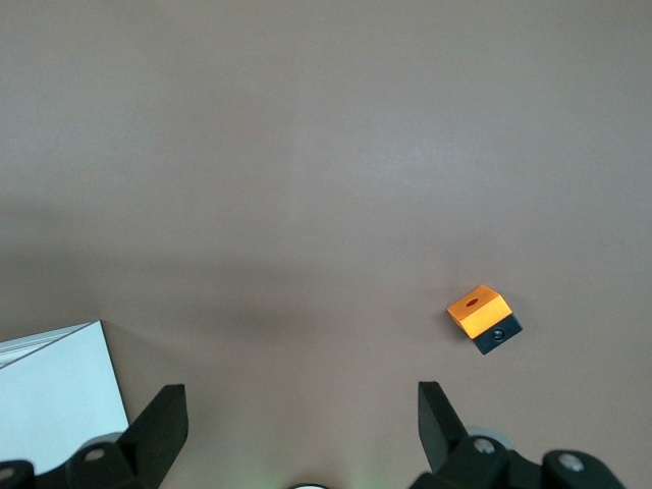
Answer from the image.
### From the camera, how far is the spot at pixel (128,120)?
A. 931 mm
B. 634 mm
B

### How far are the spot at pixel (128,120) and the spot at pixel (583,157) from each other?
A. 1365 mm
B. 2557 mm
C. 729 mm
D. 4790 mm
C

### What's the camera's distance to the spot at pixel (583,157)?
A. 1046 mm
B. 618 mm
B

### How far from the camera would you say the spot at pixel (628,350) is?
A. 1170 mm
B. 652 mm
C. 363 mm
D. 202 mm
B

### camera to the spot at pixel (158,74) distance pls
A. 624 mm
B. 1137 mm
A

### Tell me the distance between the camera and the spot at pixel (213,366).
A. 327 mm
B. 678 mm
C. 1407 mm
B

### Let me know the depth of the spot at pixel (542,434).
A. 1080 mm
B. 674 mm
B

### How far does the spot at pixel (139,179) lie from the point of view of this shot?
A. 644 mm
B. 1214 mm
A

